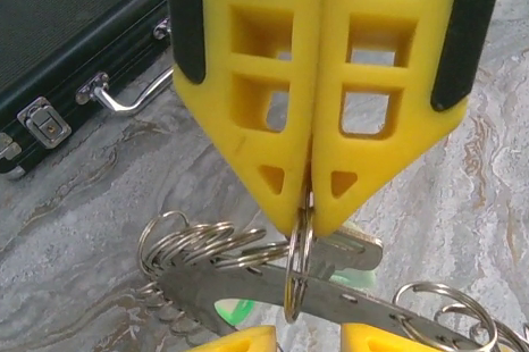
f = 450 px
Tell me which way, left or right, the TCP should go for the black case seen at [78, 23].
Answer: Should be left.
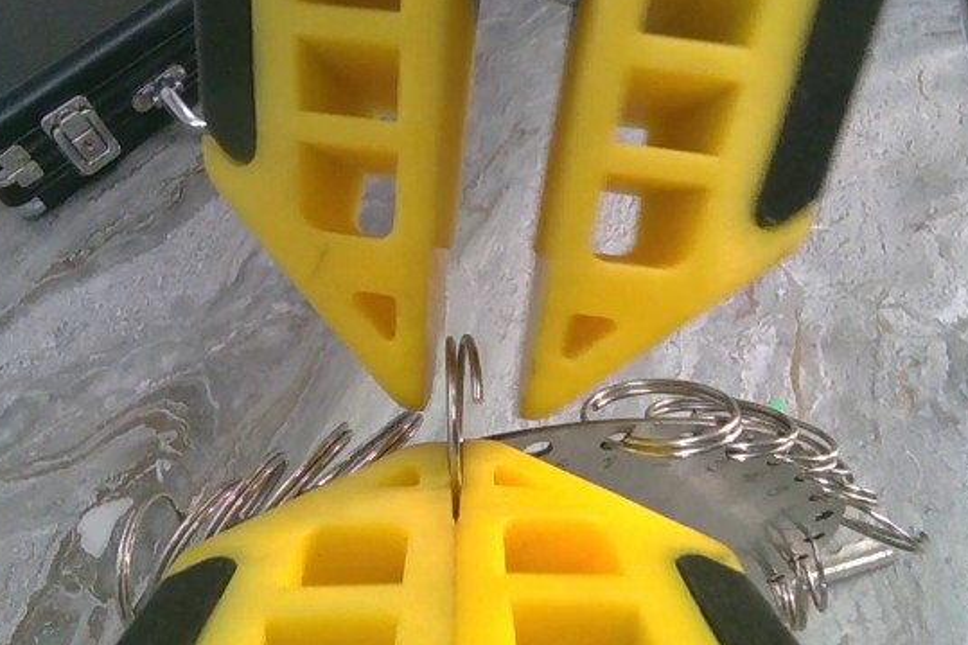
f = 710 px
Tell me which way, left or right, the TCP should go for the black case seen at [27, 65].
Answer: Should be left.
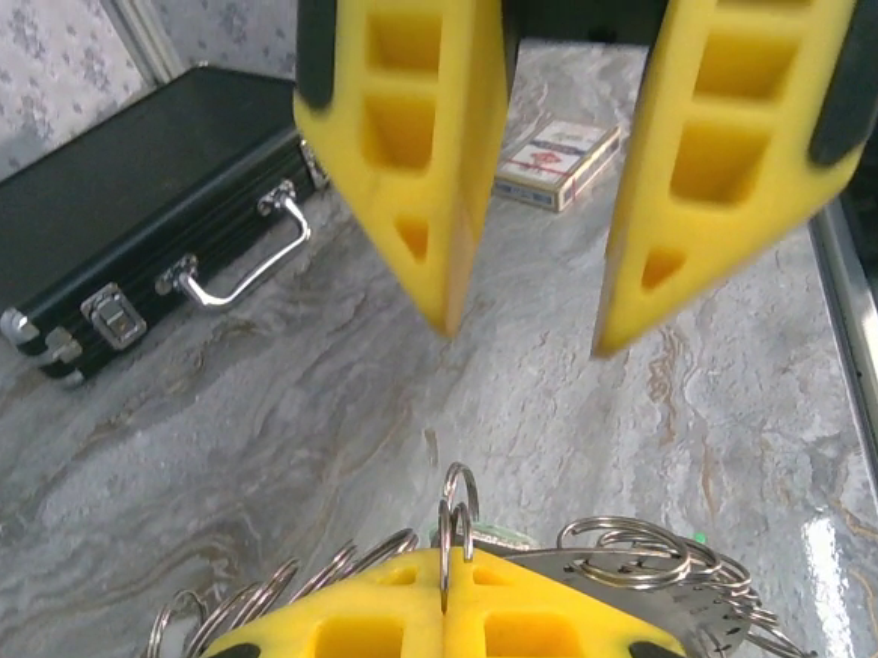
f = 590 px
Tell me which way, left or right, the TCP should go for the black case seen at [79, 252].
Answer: Should be left.
